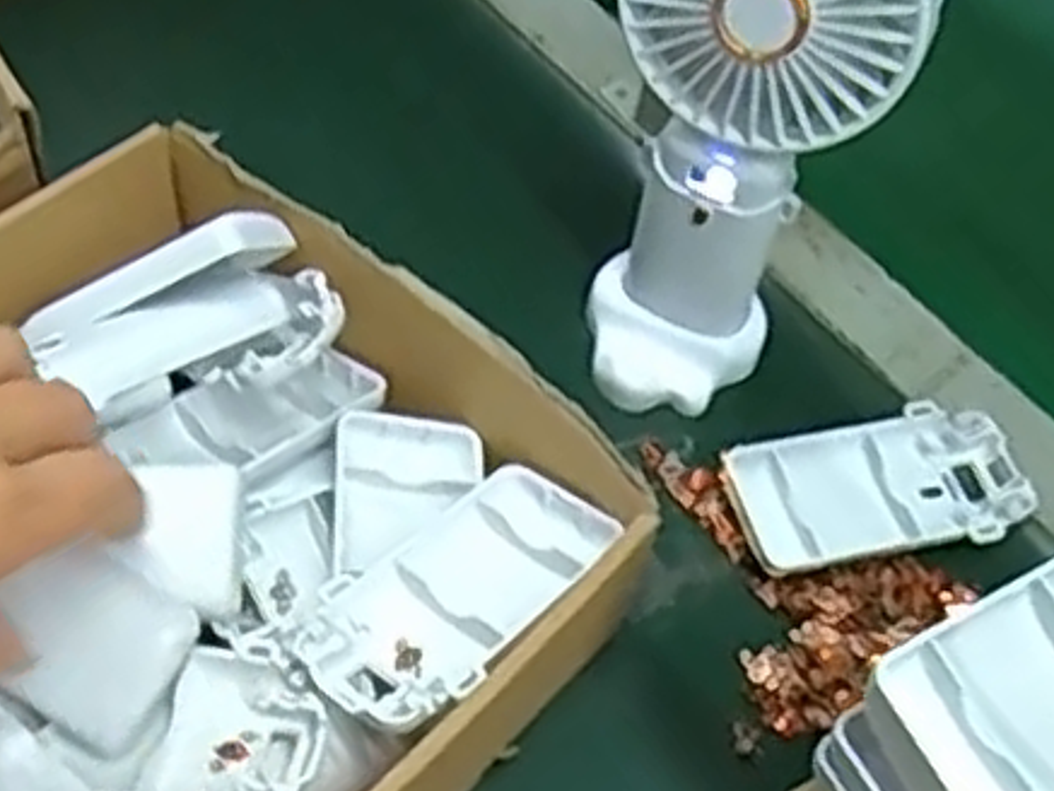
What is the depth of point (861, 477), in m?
0.46
